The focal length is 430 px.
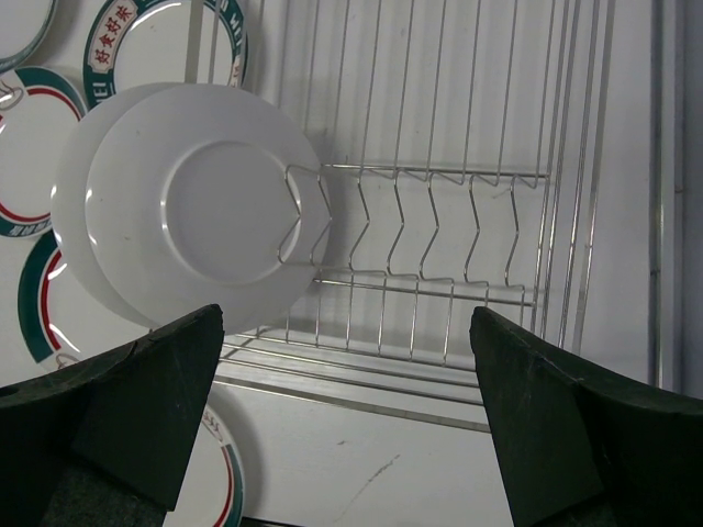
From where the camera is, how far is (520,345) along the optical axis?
0.341ft

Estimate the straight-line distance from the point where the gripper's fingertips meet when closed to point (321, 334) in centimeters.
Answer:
28.1

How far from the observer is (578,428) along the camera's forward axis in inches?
2.93

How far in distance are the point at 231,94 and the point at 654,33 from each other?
34.8 cm

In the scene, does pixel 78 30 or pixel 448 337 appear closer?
pixel 448 337

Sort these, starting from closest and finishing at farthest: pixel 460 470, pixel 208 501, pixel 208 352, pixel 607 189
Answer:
1. pixel 208 352
2. pixel 607 189
3. pixel 460 470
4. pixel 208 501

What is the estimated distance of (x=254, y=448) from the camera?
0.445 metres

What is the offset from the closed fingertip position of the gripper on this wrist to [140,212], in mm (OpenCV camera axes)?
(-140, -51, 133)

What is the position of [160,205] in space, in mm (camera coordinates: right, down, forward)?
(-132, -37, 286)

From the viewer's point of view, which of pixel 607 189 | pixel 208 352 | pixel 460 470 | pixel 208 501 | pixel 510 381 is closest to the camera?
pixel 510 381

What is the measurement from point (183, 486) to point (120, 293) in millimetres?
281

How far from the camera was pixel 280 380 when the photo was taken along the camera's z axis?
1.433ft

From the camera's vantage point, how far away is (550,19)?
37.0cm

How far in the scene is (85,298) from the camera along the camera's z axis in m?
0.493

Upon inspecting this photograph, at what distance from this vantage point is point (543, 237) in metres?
0.371

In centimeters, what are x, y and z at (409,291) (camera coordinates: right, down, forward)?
(4.5, 2.8, 39.9)

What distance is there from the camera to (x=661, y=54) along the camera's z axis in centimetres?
35.7

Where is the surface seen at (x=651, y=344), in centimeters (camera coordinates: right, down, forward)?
(24.3, 6.9, 35.7)

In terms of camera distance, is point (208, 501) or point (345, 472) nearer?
point (345, 472)

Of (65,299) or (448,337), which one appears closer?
(448,337)

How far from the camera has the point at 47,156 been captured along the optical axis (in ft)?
1.652

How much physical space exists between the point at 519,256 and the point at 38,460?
36.7 centimetres

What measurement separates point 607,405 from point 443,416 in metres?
0.356

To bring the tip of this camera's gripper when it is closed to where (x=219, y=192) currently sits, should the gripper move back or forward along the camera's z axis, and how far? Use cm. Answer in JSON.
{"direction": "forward", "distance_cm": 15.2}

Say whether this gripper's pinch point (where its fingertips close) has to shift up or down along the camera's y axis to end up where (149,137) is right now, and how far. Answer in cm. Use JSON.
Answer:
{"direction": "up", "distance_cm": 10.0}

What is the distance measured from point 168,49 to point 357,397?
0.417 meters
